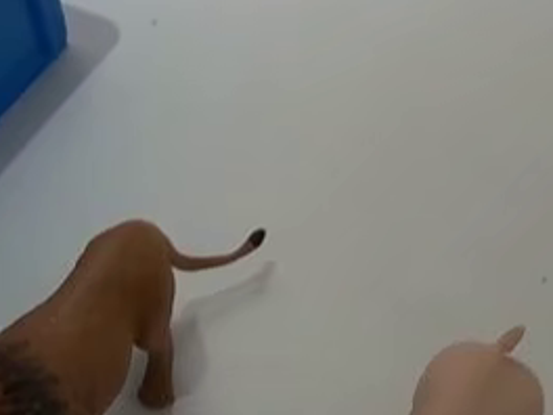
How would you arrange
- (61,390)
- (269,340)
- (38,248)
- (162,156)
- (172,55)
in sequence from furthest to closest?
1. (172,55)
2. (162,156)
3. (38,248)
4. (269,340)
5. (61,390)

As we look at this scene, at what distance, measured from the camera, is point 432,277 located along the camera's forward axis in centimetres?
25.1

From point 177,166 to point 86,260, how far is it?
0.092 meters

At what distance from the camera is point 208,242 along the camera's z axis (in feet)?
0.867

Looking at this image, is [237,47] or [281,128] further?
[237,47]

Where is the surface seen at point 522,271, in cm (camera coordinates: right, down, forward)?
(7.7, 2.0, 25.2)

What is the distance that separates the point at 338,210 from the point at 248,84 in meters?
0.071

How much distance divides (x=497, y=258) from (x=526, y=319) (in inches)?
0.96

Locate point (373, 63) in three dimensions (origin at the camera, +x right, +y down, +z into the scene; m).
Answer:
(0.038, -0.056, 0.323)

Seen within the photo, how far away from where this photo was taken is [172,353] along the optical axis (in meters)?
0.226

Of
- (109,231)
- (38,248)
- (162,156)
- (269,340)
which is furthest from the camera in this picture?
(162,156)

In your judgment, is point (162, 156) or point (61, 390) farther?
point (162, 156)

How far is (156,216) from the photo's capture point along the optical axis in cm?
27.1

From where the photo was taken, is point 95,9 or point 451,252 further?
point 95,9

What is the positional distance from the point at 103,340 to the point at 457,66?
190mm

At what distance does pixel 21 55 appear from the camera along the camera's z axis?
30.5 centimetres

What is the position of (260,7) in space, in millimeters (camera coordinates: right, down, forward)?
(-5, -82, 348)

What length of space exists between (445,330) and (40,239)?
0.126 m

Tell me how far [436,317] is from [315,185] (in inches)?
2.55

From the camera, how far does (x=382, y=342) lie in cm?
23.7

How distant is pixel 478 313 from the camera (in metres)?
0.242

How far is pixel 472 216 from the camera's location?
0.268m

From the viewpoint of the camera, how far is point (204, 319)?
24.5 cm
